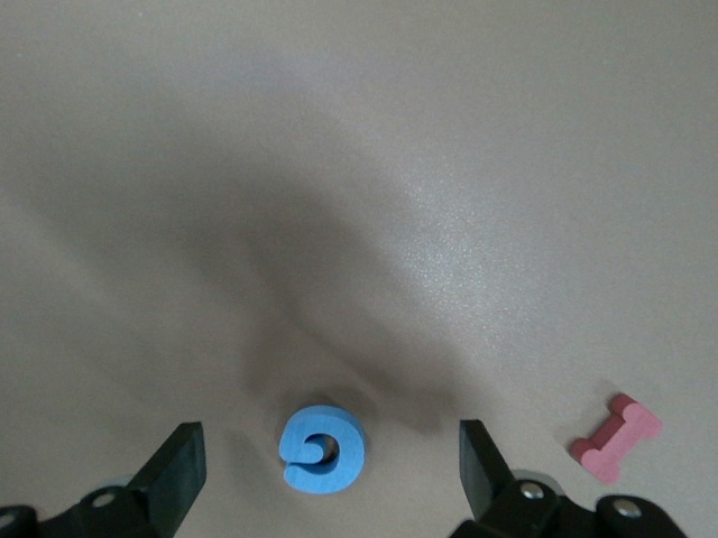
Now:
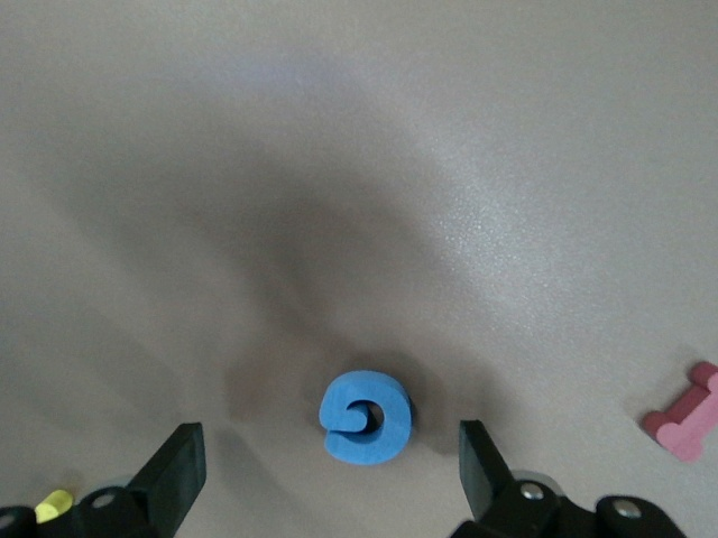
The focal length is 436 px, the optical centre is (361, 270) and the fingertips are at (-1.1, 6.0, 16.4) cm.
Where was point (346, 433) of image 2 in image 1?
[304, 464]
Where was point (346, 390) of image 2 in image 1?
[304, 424]
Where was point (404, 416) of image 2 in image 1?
[357, 447]
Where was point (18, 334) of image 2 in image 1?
out of view
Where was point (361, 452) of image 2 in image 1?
[318, 482]
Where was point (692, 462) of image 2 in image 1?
[612, 483]
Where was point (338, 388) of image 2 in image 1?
[296, 423]
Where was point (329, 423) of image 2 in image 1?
[288, 455]
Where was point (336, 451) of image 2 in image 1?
[294, 481]
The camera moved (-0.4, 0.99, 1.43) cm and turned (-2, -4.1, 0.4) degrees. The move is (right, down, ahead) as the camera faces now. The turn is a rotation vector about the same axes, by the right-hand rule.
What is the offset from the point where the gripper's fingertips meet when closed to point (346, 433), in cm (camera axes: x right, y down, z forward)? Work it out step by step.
Match in image 1: (304, 464)
Lens distortion: small
Without the rotation = (304, 464) rotated by (2, 4.1, -0.4) degrees = (337, 445)
Shift in y = 445 - 433 = 12 px
Pixels from centre = 445 - 270 = 175 px
Depth = (focal length · move down - pixels from centre · move ahead) / shift = (436 · 0.99 - 175 · 1.43) / 12 = (431.64 - 250.25) / 12 = 181.39 / 12 = 15.1 cm
Right of the camera = (x - centre x) · depth / focal length = (346 - 361) · 15.1 / 436 = -0.5 cm
Down from the camera = (y - centre y) · depth / focal length = (433 - 270) · 15.1 / 436 = 5.6 cm
Offset = (right, down, depth) - fingertips = (-0.5, 5.6, 15.1) - (-1.1, 6.0, 16.4) = (0.6, -0.4, -1.3) cm
Between the fingers? yes
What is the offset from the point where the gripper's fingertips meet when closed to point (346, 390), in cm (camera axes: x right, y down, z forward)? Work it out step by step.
Match in image 1: (304, 424)
Lens distortion: small
Without the rotation = (304, 424) rotated by (2, 4.1, -0.4) degrees = (337, 406)
Shift in y = 406 - 390 = 16 px
Pixels from centre = 406 - 270 = 136 px
Depth = (focal length · move down - pixels from centre · move ahead) / shift = (436 · 0.99 - 136 · 1.43) / 16 = (431.64 - 194.48) / 16 = 237.16 / 16 = 14.8 cm
Right of the camera = (x - centre x) · depth / focal length = (346 - 361) · 14.8 / 436 = -0.5 cm
Down from the camera = (y - centre y) · depth / focal length = (390 - 270) · 14.8 / 436 = 4.1 cm
Offset = (right, down, depth) - fingertips = (-0.5, 4.1, 14.8) - (-1.1, 6.0, 16.4) = (0.6, -1.9, -1.6) cm
Between the fingers? no
